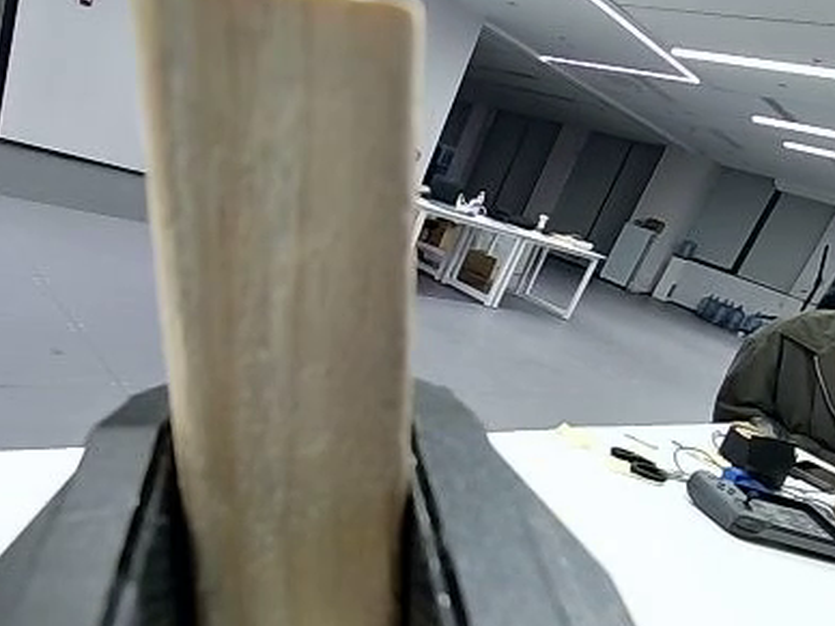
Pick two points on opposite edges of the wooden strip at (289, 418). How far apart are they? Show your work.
Real size ≈ 2.3 cm
Opposite edges: (173, 418), (407, 418)
Size in the image = 407 - 173 = 234 px
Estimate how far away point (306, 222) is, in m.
0.060
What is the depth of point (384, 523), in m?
0.068
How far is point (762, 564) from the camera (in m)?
0.727
